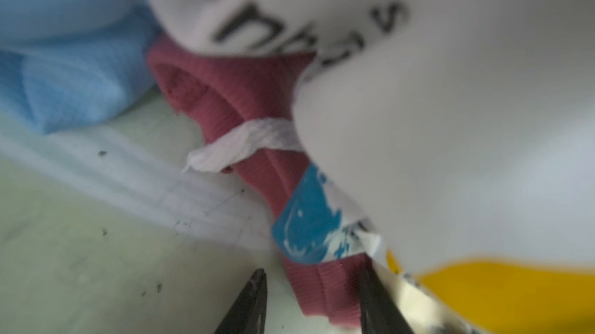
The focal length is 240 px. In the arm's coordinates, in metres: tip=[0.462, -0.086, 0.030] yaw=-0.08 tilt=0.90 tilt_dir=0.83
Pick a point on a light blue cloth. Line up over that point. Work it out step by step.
Light blue cloth: pixel (58, 55)
Where the gripper would land: (313, 286)
Gap right in the image ≈ -0.078 m
Gap up in the image ≈ 0.061 m
Image right, in the arm's axes = (cos(yaw), sin(yaw)) = (cos(-0.08), sin(-0.08)) = (0.997, -0.080)
Image up, in the arm's axes = (-sin(yaw), cos(yaw)) = (0.080, 0.997)
Move = gap right × image right + gap up × image up = -0.078 × (0.997, -0.080) + 0.061 × (0.080, 0.997) = (-0.073, 0.067) m
Goal = tip + move = (0.462, -0.086) + (-0.073, 0.067) = (0.389, -0.019) m
Length of the move = √((-0.073)² + 0.067²) = 0.099 m
Lined up before moving (within 0.02 m)? 0.099 ≥ 0.02, so no
